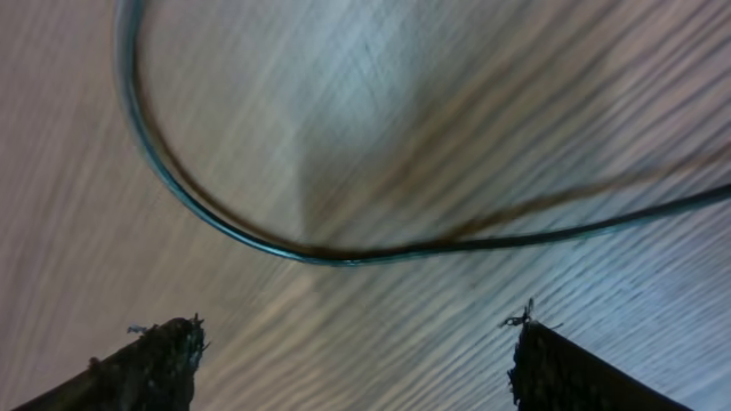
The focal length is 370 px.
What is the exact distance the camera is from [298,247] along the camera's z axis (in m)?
0.169

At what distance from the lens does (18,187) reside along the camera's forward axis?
18.6cm

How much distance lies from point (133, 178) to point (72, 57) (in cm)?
5.6

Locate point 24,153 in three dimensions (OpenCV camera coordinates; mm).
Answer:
(-164, -25, 178)

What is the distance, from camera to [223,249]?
0.176 m

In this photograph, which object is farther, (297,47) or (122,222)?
(122,222)

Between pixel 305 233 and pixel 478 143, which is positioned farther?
pixel 305 233

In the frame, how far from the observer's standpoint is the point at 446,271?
0.160 metres

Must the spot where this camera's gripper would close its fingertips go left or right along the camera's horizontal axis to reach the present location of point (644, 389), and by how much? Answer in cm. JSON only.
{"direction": "right", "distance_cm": 4.8}

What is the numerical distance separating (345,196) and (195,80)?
0.078m

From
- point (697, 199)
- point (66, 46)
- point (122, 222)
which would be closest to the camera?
point (697, 199)

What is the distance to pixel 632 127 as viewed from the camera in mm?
131

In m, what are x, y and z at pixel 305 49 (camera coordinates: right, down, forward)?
(-0.022, -0.059, 0.141)

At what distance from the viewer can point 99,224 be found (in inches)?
7.25

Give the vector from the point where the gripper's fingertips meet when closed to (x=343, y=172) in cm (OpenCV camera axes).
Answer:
(-0.8, -4.8, 5.9)

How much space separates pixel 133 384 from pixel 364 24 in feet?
0.417

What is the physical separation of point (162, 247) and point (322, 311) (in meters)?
0.085

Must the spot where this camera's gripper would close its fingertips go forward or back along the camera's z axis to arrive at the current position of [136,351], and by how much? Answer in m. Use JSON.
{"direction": "back", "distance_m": 0.024}

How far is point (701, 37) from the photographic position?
120 mm

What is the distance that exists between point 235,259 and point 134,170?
0.062m

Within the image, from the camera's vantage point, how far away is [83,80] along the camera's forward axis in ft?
0.528

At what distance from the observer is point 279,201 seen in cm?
16.3

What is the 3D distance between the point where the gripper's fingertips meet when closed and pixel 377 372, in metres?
0.102

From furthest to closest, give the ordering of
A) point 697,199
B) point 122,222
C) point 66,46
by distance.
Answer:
1. point 122,222
2. point 66,46
3. point 697,199

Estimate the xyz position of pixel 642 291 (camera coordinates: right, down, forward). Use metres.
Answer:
(0.114, 0.036, 0.149)

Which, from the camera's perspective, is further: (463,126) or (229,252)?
(229,252)

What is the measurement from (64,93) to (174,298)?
0.108 m
